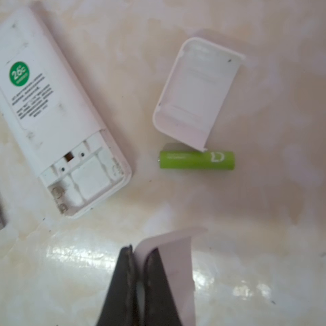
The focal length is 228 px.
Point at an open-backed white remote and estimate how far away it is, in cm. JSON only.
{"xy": [45, 109], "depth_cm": 14.2}
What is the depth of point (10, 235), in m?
0.167
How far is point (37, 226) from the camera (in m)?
0.163
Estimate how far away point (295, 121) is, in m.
0.131
